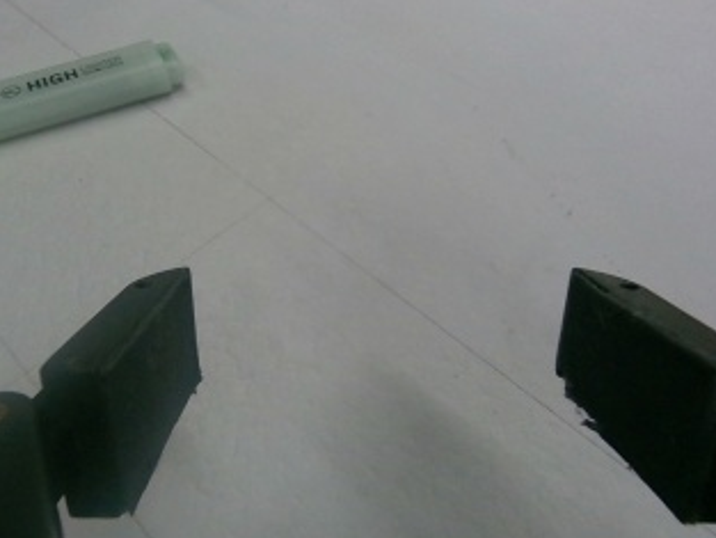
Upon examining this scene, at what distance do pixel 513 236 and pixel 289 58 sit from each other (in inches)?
5.22

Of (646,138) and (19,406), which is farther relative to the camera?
(646,138)

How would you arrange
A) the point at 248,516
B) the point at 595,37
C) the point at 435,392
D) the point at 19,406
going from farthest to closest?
the point at 595,37, the point at 435,392, the point at 248,516, the point at 19,406

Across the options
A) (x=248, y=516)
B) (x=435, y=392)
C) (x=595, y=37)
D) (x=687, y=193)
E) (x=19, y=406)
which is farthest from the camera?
(x=595, y=37)

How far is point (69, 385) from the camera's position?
0.06 meters

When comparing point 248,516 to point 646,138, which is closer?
point 248,516

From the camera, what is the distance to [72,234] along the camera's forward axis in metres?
0.16

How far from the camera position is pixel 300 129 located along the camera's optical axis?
201mm

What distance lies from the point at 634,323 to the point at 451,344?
0.07 m

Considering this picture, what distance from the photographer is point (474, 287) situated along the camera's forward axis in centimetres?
16.4

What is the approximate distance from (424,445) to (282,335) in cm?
5.1

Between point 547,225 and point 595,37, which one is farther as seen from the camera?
point 595,37

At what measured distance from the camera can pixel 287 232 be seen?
0.559 feet

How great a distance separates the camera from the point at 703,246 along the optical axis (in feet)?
0.60

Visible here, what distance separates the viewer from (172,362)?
0.274 feet

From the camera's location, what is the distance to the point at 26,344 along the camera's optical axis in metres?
0.14

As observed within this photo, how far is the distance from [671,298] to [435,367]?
0.09m

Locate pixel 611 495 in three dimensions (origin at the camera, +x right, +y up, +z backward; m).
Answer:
(0.065, -0.058, -0.130)

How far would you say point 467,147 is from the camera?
7.94 inches

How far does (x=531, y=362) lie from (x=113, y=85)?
0.18m

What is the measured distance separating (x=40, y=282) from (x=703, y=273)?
22.0 cm

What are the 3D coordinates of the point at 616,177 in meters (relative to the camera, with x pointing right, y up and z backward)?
(0.101, 0.036, -0.199)

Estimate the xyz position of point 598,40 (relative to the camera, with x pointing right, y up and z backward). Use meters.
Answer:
(0.121, 0.116, -0.256)
